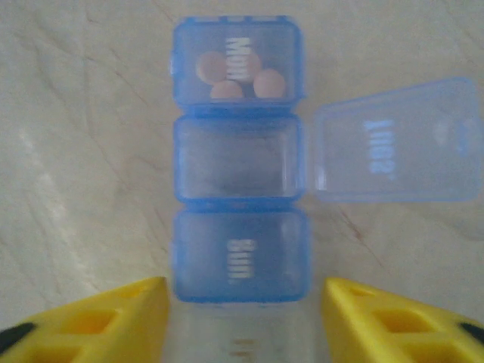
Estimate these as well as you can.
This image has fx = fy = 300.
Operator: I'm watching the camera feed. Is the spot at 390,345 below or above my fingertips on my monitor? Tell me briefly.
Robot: In the shot, the spot at 390,345 is below the fingertips.
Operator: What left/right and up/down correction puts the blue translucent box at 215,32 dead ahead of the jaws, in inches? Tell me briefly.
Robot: Correction is 0.4 inches to the left and 2.9 inches up.
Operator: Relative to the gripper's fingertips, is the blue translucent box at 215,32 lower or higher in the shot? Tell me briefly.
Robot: In the shot, the blue translucent box at 215,32 appears higher than the gripper's fingertips.
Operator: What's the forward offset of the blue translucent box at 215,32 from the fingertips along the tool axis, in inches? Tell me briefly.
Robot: The blue translucent box at 215,32 is 1.9 inches ahead.
